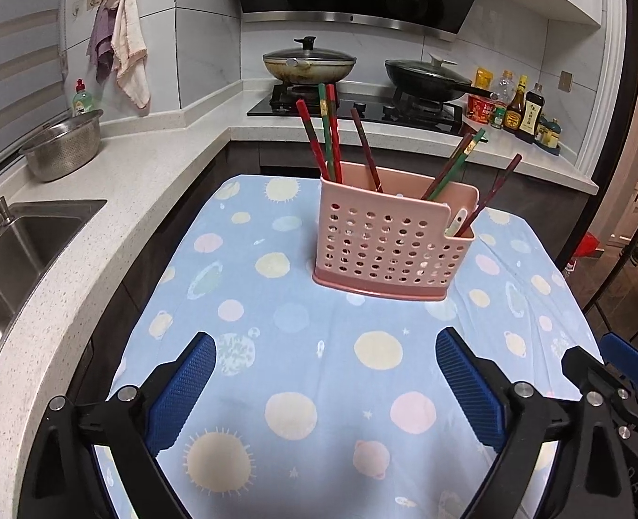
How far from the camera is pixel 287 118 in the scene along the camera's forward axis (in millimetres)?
728

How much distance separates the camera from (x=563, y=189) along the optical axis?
724 mm

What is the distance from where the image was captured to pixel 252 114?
752 millimetres

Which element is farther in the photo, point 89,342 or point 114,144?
point 114,144

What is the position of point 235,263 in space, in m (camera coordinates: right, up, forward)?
(-0.115, -0.007, 0.385)

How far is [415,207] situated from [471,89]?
655 mm

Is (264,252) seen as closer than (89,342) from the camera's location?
No

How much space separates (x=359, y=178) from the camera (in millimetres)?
328

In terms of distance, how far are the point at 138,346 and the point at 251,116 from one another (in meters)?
0.696

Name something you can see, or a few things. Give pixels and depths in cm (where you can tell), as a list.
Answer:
- small white utensil (455, 222)
- pink perforated utensil holder (388, 245): 31.0 cm
- sink (10, 245)
- blue dotted cloth (314, 366): 28.6 cm
- steel colander (63, 145)
- white counter (107, 211): 37.2 cm

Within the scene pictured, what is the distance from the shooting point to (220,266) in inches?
14.89

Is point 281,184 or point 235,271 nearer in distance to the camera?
point 235,271

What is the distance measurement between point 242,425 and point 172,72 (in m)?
0.794

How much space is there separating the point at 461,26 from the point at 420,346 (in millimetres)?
1330

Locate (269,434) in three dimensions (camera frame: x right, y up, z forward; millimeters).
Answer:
(-46, -162, 228)

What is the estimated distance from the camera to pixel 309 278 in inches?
14.80

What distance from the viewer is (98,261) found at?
0.951ft

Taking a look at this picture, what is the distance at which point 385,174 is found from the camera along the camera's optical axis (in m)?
0.320
